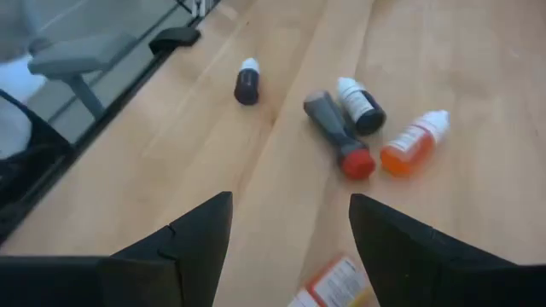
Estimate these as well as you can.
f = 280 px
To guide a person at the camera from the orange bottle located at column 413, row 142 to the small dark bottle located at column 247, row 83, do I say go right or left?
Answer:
Left
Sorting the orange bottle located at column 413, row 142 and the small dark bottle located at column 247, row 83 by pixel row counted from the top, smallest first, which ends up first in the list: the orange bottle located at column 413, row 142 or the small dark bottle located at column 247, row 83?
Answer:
The small dark bottle
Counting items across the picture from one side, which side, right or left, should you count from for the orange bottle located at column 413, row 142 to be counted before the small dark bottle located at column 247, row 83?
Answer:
Right
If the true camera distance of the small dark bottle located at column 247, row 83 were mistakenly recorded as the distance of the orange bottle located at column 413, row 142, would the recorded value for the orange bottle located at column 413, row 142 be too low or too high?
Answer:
Too high
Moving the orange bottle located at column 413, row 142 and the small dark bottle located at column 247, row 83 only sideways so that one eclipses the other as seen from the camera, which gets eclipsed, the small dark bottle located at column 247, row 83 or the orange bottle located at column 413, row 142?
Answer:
The small dark bottle
